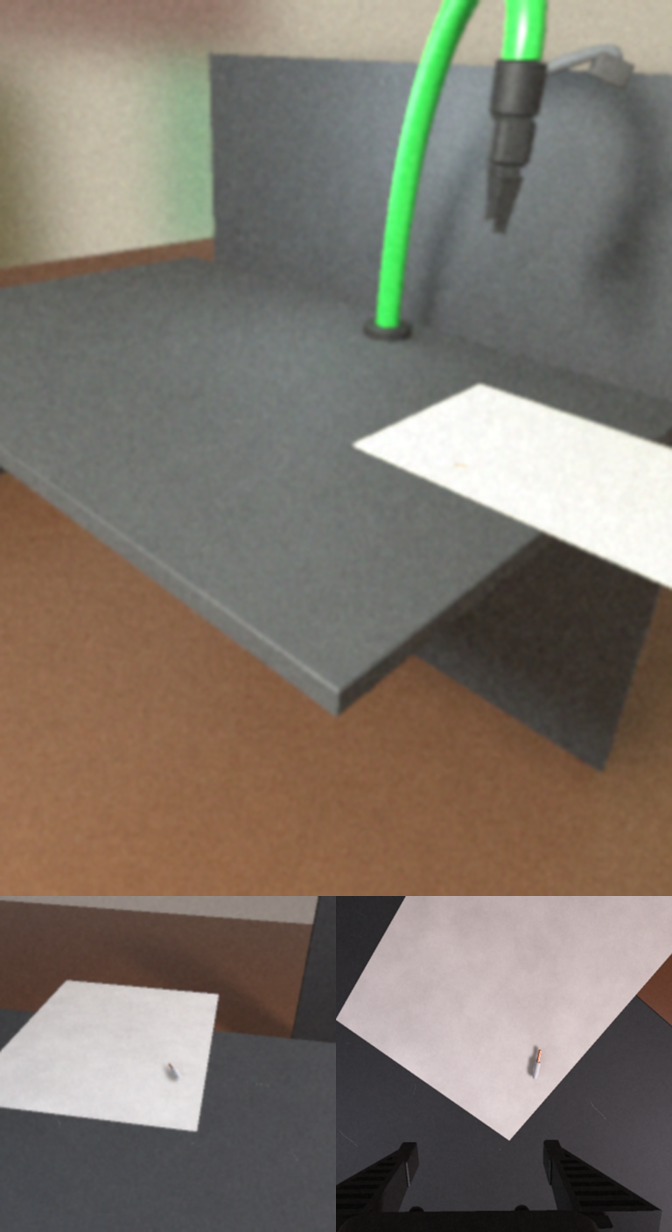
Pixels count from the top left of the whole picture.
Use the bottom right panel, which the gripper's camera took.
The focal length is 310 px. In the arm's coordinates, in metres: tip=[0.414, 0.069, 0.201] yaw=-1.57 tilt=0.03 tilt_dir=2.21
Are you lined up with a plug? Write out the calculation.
Plug: at (536, 1066)
Where the gripper would land: (494, 1049)
Error right in the image ≈ 0.058 m
Error up in the image ≈ -0.024 m
Image right, in the arm's axes = (cos(yaw), sin(yaw)) = (cos(-1.57), sin(-1.57)) = (0.001, -1.000)
Image up, in the arm's axes = (-sin(yaw), cos(yaw)) = (1.000, 0.001)
Move = error right * image right + error up * image up = 0.058 * (0.001, -1.000) + (-0.024) * (1.000, 0.001) = (-0.024, -0.058) m
New position = tip + move = (0.414, 0.069) + (-0.024, -0.058) = (0.390, 0.011) m
Length of the move = sqrt((-0.024)^2 + (-0.058)^2) = 0.063 m
Lined up (within 0.02 m)? 0.063 >= 0.02, so no
